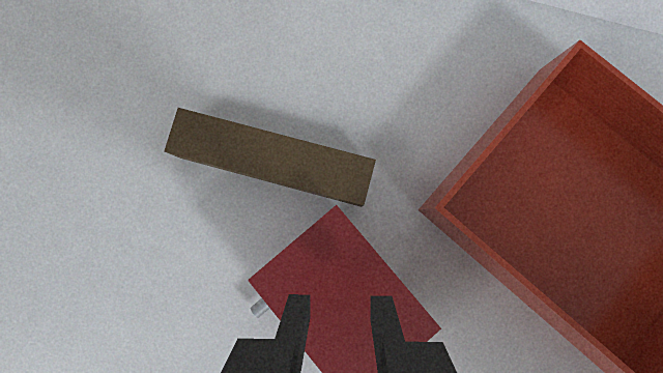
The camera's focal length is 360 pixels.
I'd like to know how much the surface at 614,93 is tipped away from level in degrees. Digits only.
90

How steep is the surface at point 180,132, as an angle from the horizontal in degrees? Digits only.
0

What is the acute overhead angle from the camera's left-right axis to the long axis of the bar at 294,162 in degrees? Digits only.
15

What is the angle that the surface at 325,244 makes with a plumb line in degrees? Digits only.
90

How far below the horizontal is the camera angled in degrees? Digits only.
85

